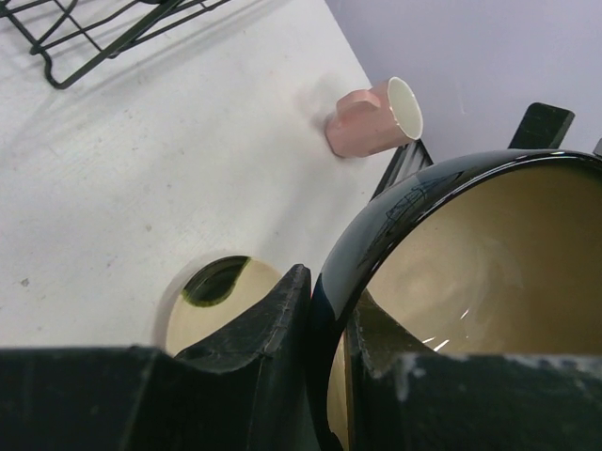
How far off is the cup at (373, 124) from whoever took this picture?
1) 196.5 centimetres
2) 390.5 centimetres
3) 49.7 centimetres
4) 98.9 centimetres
3) 49.7 centimetres

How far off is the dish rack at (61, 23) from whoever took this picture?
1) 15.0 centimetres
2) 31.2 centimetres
2) 31.2 centimetres

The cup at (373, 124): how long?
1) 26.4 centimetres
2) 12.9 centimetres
2) 12.9 centimetres

